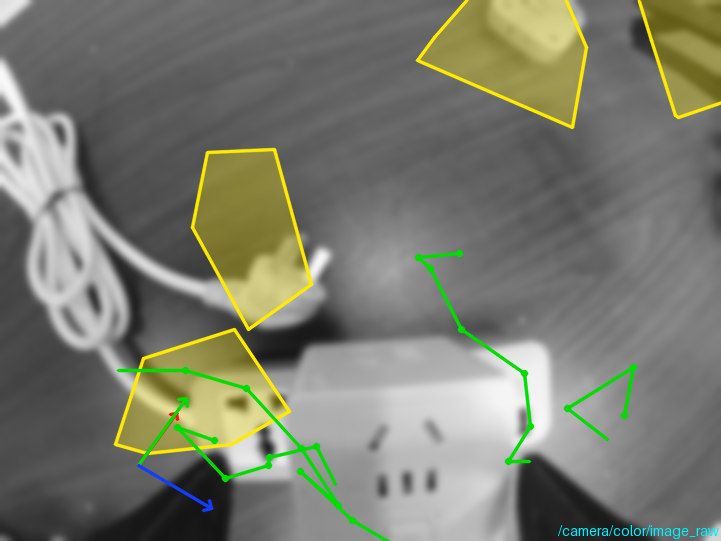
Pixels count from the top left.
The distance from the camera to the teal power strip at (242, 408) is 6 inches.
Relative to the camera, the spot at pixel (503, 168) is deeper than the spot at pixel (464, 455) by 4 inches.
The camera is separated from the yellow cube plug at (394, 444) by 3 inches.
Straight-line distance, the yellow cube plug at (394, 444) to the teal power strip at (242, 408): 3 inches.
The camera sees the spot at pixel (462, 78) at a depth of 8 inches.
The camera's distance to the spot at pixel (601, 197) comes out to 8 inches.
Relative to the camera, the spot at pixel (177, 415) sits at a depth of 6 inches.
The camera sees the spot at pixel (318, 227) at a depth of 7 inches.
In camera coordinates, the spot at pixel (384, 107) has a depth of 8 inches.
